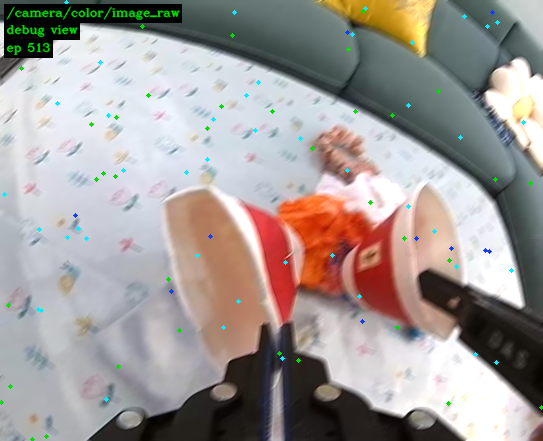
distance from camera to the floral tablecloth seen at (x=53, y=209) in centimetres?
18.3 centimeters.
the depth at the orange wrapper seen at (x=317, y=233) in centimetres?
23.4 centimeters.
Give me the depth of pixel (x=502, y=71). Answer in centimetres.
97.0 centimeters.
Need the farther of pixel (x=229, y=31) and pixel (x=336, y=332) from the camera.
Pixel (x=229, y=31).
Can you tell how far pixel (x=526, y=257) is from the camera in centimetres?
68.0 centimeters.
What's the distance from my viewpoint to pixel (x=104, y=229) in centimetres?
19.2 centimeters.
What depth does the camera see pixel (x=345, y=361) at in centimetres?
20.7 centimeters.
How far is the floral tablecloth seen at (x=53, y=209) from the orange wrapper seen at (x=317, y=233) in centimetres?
20.3 centimeters.
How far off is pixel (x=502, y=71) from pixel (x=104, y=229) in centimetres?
157.1 centimeters.
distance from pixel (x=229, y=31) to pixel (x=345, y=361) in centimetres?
72.6 centimeters.
